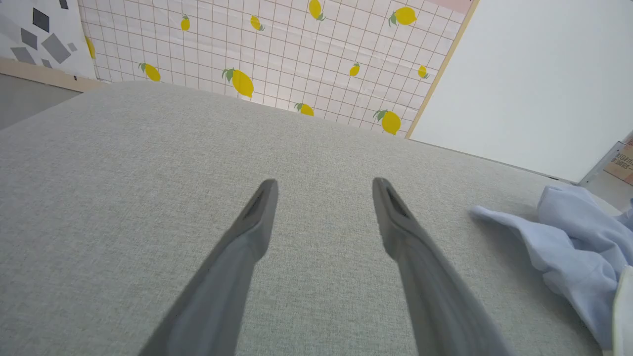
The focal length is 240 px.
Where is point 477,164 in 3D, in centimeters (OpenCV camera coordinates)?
(30.0, -0.7, 43.9)

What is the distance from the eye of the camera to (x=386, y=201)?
3.53 inches

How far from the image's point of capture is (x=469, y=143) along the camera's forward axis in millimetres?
1185

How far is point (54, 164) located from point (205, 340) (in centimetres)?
27.8

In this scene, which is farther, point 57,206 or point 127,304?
point 57,206

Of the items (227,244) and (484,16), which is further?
(484,16)

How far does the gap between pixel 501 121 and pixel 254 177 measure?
129.4cm

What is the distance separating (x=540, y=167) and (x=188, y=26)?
1753 mm

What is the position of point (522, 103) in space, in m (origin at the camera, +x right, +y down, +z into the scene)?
(0.935, -0.292, 1.054)

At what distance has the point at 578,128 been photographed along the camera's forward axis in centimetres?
110.4

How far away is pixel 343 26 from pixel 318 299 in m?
0.822

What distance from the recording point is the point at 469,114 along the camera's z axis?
1101 millimetres

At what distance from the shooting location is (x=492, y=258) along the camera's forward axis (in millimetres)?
241

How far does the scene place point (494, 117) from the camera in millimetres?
1103

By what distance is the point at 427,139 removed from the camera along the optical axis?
118.4cm

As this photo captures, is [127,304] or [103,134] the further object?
[103,134]

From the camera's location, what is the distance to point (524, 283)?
0.735 feet

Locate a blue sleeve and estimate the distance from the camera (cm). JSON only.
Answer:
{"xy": [558, 247], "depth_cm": 22.2}
